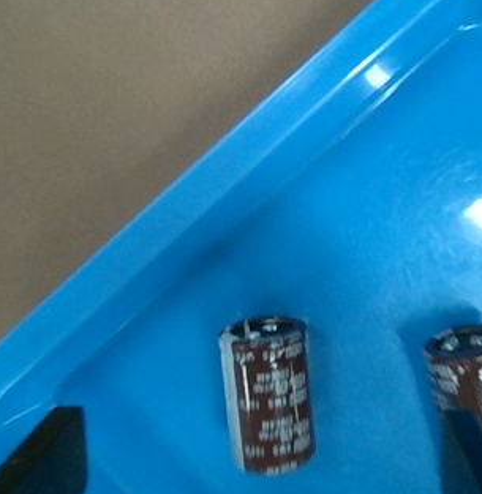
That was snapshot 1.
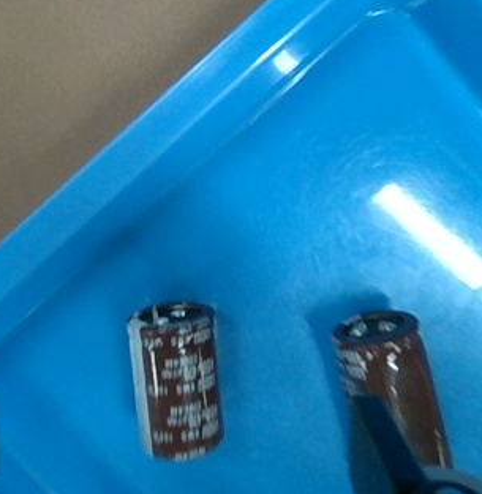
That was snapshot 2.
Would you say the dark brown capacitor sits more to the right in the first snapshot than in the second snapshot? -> yes
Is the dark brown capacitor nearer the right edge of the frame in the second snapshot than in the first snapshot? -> no
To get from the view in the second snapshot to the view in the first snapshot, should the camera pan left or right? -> left
